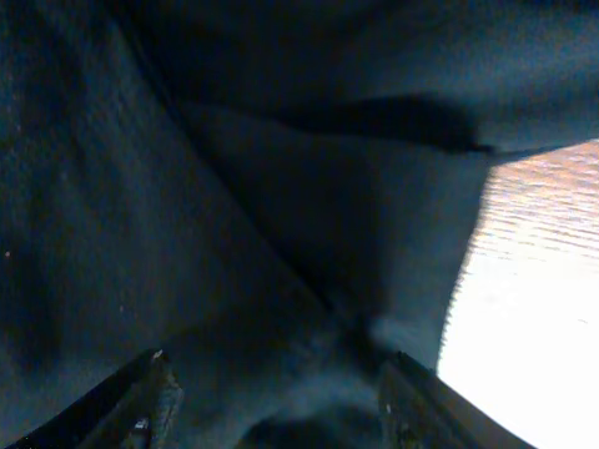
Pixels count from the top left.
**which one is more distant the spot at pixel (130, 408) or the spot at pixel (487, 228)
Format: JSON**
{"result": "spot at pixel (487, 228)"}

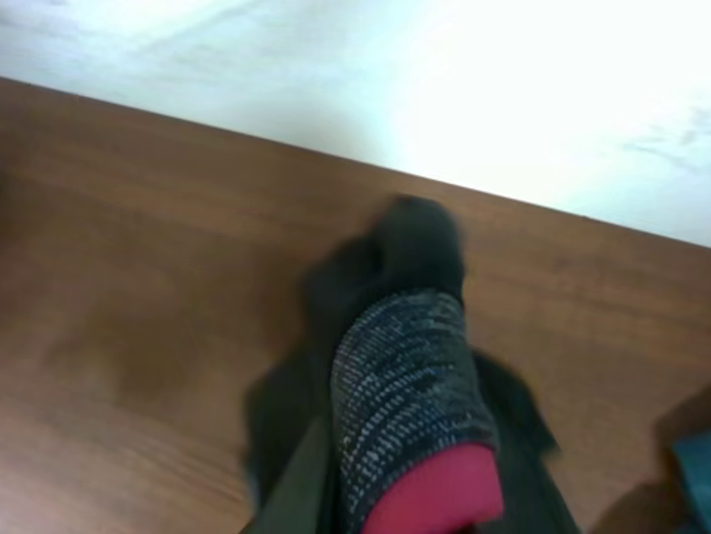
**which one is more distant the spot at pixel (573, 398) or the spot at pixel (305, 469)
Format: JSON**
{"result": "spot at pixel (573, 398)"}

